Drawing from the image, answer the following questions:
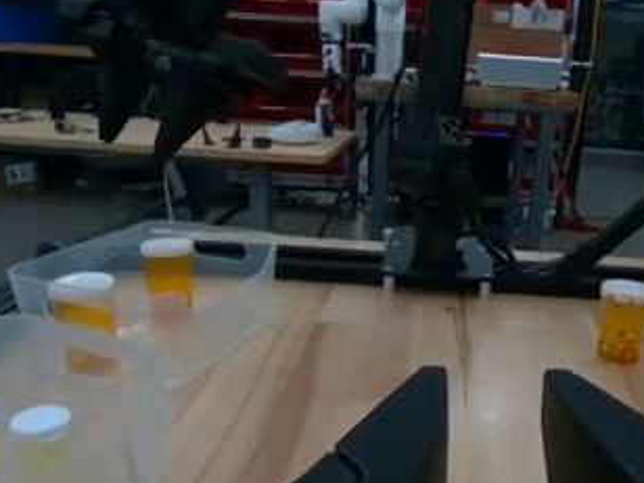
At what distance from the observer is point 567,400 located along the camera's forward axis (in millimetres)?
86

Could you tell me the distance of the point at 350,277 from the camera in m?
0.784

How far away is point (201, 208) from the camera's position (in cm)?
364.7

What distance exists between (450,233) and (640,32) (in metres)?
4.995

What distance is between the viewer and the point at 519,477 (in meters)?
0.403

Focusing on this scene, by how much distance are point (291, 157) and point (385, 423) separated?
2.271 meters

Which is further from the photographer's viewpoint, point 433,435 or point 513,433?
point 513,433

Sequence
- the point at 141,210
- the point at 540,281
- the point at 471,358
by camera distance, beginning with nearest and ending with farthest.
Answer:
the point at 471,358 → the point at 540,281 → the point at 141,210

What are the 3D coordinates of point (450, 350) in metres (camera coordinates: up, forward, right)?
(-0.098, 0.600, 0.117)

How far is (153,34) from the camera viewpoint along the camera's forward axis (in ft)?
1.749

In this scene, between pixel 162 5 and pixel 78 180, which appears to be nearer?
pixel 162 5

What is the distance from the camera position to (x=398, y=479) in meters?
0.067

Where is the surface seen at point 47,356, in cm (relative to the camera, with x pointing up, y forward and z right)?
(-7.2, 44.8, -16.6)

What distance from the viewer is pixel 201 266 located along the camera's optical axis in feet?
2.478

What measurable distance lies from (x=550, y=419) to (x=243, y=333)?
0.552 metres

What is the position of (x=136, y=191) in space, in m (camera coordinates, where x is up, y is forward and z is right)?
(0.305, 4.554, -1.130)

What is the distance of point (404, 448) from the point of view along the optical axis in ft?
0.245

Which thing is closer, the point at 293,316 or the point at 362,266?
the point at 293,316

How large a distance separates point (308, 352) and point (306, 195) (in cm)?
361.9

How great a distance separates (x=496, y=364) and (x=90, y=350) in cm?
32.4

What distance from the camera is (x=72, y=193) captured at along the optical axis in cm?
495.6

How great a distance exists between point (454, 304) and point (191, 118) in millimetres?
341

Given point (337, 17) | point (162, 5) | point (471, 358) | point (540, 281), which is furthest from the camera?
point (337, 17)
